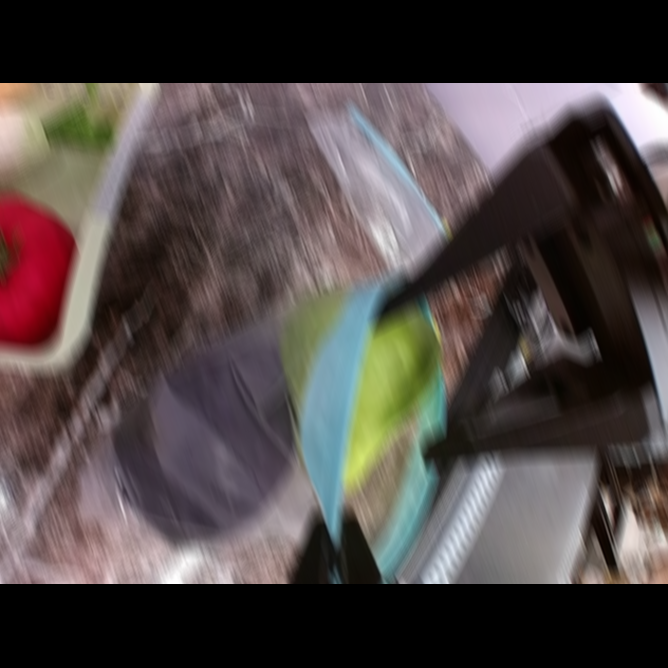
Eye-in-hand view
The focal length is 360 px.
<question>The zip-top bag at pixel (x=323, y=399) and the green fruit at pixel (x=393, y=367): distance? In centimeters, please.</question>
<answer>approx. 5.0 cm</answer>
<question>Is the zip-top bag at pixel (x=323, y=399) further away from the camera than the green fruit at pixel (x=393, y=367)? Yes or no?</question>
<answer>no</answer>
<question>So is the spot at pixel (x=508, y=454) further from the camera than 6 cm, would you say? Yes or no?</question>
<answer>yes</answer>
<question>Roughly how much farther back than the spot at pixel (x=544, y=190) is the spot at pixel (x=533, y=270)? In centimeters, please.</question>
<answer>approx. 5.9 cm</answer>
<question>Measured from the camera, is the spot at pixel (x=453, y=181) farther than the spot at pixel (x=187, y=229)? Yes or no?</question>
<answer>yes</answer>
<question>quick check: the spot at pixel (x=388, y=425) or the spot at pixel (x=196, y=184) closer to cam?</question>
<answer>the spot at pixel (x=388, y=425)</answer>
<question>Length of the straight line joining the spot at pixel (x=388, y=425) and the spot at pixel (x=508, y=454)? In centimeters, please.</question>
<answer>approx. 4.7 cm</answer>
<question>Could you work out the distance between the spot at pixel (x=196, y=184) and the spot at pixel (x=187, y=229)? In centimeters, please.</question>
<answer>approx. 4.0 cm</answer>
